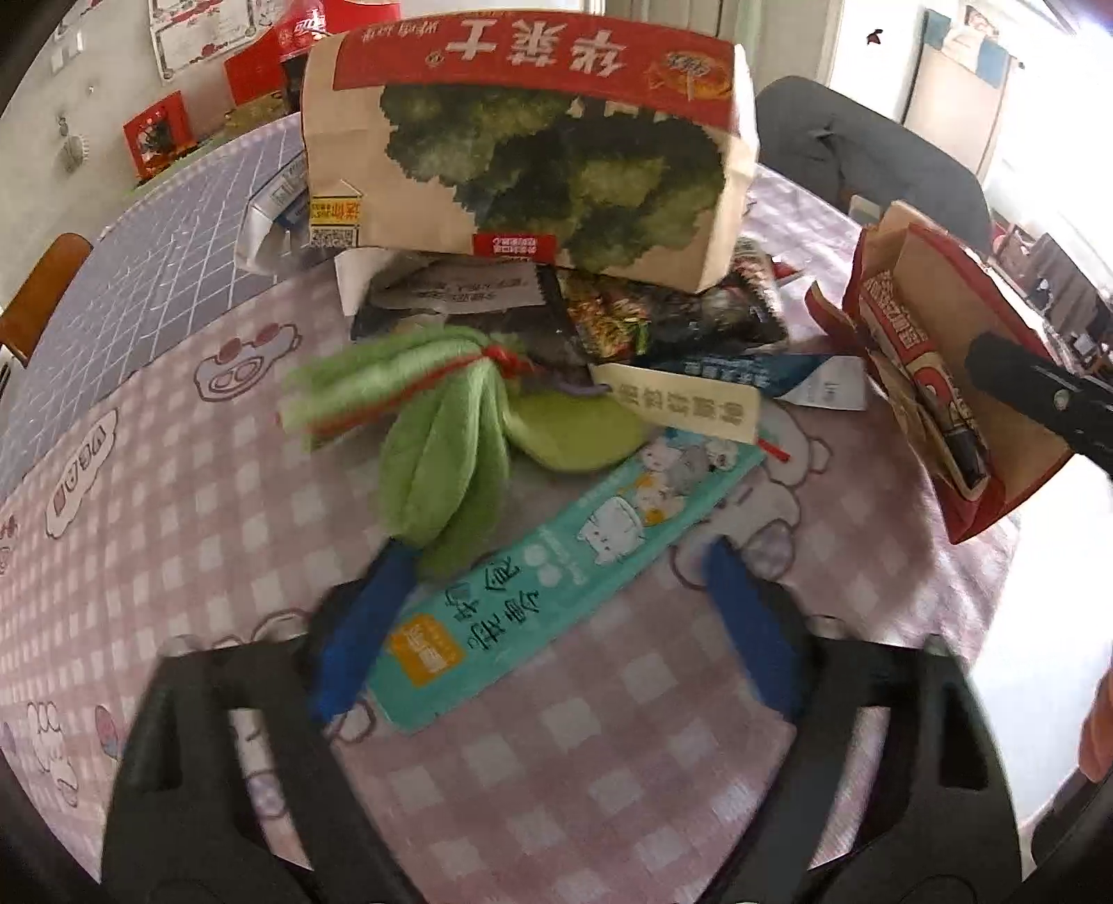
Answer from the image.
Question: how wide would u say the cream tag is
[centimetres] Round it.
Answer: 2cm

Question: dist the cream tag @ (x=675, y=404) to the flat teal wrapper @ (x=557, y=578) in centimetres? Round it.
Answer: 7cm

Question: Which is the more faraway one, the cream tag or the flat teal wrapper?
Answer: the cream tag

